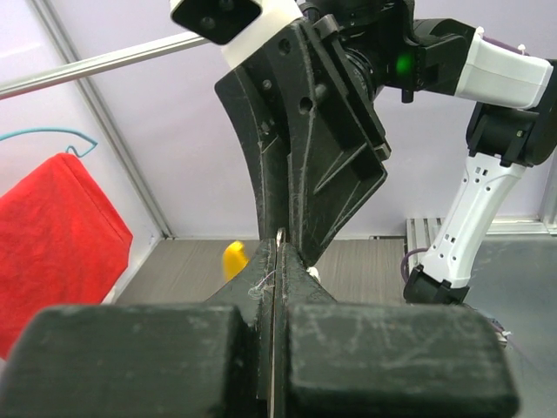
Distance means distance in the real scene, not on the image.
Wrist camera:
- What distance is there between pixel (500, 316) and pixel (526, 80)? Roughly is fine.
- 419 mm
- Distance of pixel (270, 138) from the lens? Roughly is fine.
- 198 mm
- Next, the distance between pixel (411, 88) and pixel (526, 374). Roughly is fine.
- 504 mm
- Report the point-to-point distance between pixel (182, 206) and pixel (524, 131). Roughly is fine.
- 835 mm
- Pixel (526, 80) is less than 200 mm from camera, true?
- no
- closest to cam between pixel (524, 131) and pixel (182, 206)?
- pixel (524, 131)
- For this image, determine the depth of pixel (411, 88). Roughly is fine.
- 274 mm
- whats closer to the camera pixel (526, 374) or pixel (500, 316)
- pixel (526, 374)
